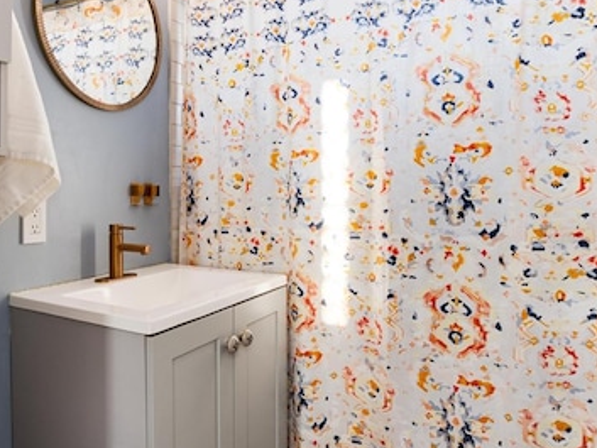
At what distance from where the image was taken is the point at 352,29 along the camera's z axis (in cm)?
165

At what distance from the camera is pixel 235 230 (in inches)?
72.9

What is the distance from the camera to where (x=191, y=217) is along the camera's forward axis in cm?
194

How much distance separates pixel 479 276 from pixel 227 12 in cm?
125

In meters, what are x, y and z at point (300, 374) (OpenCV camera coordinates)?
(0.00, 0.52, 1.80)

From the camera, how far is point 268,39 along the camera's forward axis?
5.86ft

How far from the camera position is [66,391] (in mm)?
1250

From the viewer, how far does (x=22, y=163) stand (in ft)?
3.76

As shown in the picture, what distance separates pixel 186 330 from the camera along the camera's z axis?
1.25 meters

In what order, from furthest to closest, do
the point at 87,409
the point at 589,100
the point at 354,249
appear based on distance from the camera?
1. the point at 354,249
2. the point at 589,100
3. the point at 87,409

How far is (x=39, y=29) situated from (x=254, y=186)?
2.84 ft

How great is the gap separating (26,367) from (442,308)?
121 cm

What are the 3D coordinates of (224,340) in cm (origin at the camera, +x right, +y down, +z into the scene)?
(-21, 33, 141)

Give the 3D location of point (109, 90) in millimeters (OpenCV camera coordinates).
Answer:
(-653, -461, 1642)

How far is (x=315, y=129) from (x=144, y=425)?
1.05 meters

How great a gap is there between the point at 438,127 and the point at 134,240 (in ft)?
3.61

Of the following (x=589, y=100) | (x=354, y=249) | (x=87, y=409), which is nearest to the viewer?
(x=87, y=409)

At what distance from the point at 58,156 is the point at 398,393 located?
129 centimetres

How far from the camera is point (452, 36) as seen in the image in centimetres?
154

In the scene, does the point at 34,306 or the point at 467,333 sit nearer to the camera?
the point at 34,306

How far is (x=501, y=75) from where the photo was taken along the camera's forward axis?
59.2 inches

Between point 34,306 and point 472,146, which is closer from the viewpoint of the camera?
point 34,306
